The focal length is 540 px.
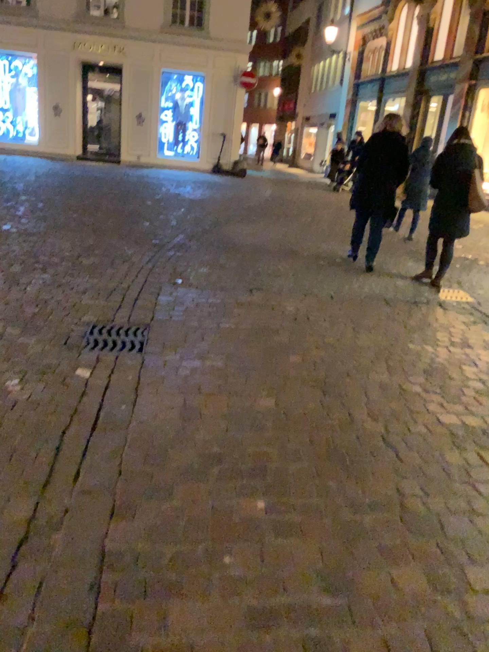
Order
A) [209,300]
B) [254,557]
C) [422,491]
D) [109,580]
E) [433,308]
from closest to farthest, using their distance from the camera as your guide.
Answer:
[109,580], [254,557], [422,491], [209,300], [433,308]

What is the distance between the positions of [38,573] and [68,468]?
529mm

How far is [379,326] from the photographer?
13.5 feet

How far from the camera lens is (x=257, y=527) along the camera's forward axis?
73.5 inches

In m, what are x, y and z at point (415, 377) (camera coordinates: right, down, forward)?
(1.04, 0.35, 3.24)

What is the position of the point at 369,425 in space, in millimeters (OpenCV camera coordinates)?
(610, 516, 2605)

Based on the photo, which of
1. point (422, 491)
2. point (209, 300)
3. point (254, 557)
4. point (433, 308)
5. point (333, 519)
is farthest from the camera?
point (433, 308)

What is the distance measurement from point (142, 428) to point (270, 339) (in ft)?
4.58

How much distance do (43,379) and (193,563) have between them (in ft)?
4.91

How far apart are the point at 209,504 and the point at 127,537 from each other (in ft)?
1.05

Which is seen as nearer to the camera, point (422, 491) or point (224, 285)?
point (422, 491)

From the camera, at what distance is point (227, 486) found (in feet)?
6.80

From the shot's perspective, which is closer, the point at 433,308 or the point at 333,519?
the point at 333,519

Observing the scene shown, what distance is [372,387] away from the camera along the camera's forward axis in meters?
3.04

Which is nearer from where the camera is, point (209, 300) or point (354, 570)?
point (354, 570)

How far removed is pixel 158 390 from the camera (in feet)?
9.30

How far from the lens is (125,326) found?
370 centimetres

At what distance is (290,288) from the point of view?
4867 millimetres

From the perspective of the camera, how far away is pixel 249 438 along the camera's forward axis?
242cm

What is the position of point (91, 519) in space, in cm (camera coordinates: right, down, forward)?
(-53, 69, 186)

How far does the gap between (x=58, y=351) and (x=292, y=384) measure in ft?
4.57

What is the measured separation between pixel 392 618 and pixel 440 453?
1.02 meters

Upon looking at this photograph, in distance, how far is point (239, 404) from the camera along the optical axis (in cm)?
271
